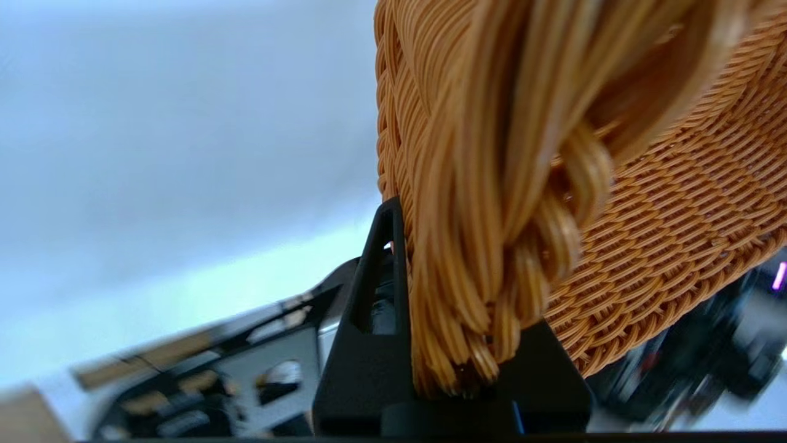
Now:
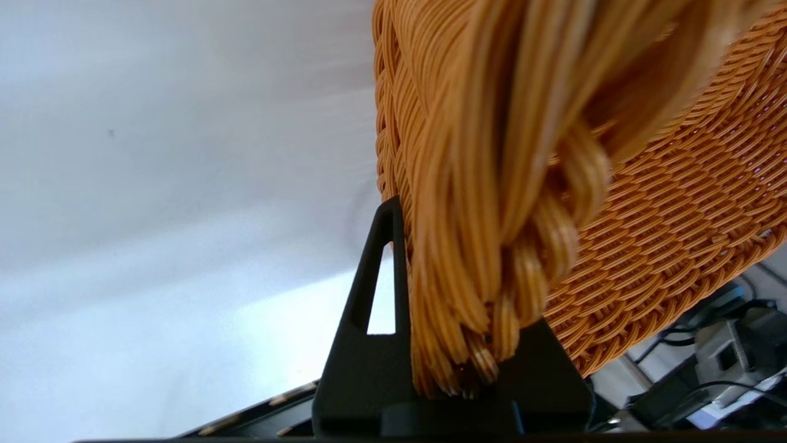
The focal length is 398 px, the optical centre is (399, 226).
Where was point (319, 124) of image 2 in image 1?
[295, 47]
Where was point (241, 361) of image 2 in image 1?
[230, 258]
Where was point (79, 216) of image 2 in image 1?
[144, 87]
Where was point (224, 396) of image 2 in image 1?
[213, 299]
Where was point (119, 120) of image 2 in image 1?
[181, 22]
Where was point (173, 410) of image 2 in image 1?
[171, 305]
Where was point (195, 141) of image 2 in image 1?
[221, 45]
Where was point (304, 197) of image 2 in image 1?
[285, 102]
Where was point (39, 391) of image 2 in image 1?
[78, 250]
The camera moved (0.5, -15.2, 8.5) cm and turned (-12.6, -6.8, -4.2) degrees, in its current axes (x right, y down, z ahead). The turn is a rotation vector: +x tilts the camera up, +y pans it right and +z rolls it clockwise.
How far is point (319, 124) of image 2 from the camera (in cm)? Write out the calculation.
Same point in image 1: (295, 47)
Lens distortion: small
Without the rotation = (295, 47) rotated by (12.6, 6.8, 4.2) degrees = (352, -72)
Disparity in y = -72 - 124 = -196 px
Pixels from centre = -72 - 226 = -298 px
Depth = (focal length * move down - pixels from centre * move ahead) / disparity = (398 * (-15.2) - (-298) * 8.5) / (-196) = (-6049.6 - (-2533)) / (-196) = -3516.6 / (-196) = 17.9 cm
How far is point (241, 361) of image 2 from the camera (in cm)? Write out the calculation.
Same point in image 1: (230, 258)
Lens distortion: small
Without the rotation = (230, 258) rotated by (12.6, 6.8, 4.2) degrees = (283, 160)
Disparity in y = 160 - 361 = -201 px
Pixels from centre = 160 - 226 = -66 px
Depth = (focal length * move down - pixels from centre * move ahead) / disparity = (398 * (-15.2) - (-66) * 8.5) / (-201) = (-6049.6 - (-561)) / (-201) = -5488.6 / (-201) = 27.3 cm
